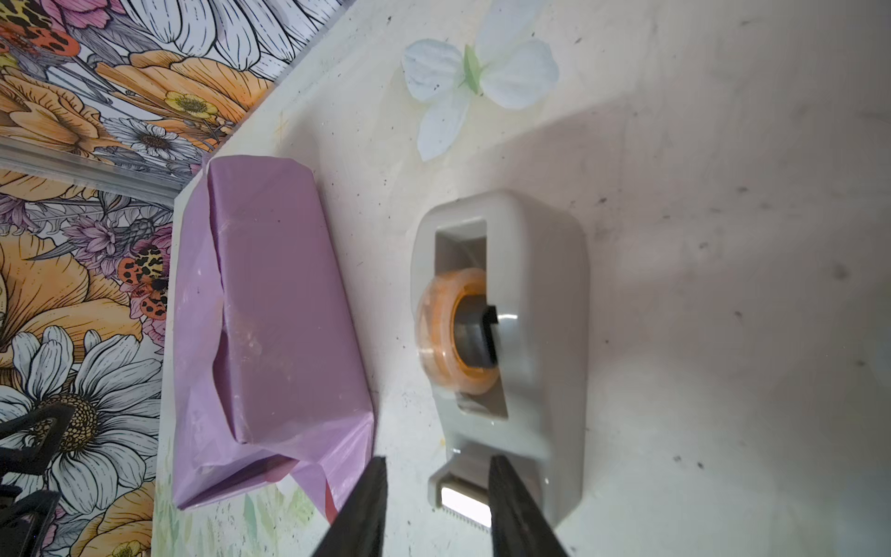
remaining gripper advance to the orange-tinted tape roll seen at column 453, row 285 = 3.5 centimetres.
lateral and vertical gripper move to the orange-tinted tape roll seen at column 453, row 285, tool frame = Right: 0.7 centimetres; up: 4.2 centimetres.
